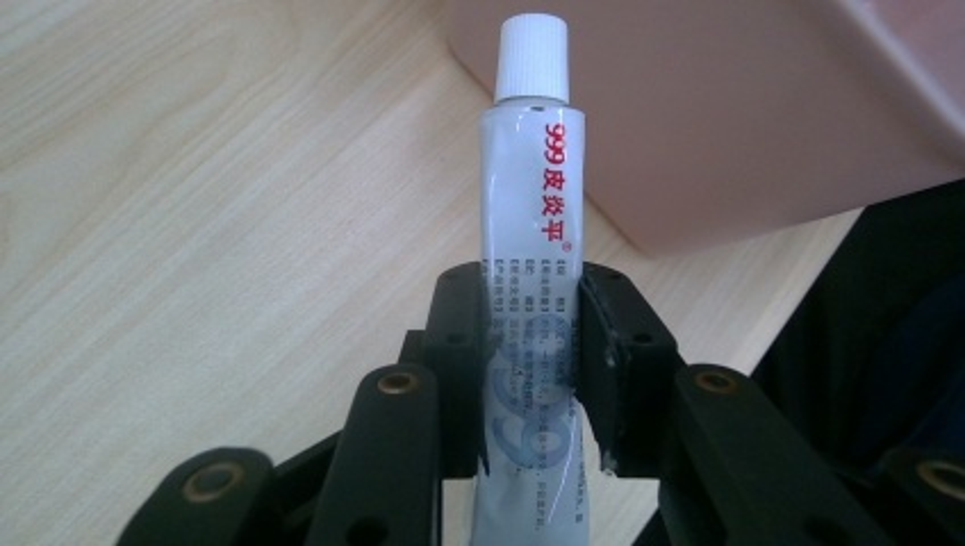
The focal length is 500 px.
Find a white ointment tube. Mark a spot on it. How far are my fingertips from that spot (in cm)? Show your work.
Where the fingertips would meet: at (524, 306), depth: about 11.4 cm
White ointment tube: at (531, 228), depth: about 9.7 cm
Ahead = object depth - fingertip depth = 9.7 - 11.4 = -1.7 cm
Right of the fingertips: about 0.0 cm
Down from the fingertips: about -1.6 cm
Total distance = sqrt(ahead^2 + right^2 + down^2) = sqrt((-1.7)^2 + 0.0^2 + (-1.6)^2) = 2.3 cm
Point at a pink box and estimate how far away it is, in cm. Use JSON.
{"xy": [704, 112], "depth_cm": 13.3}
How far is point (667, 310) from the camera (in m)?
0.216
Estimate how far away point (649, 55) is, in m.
0.133
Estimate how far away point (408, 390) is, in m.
0.070
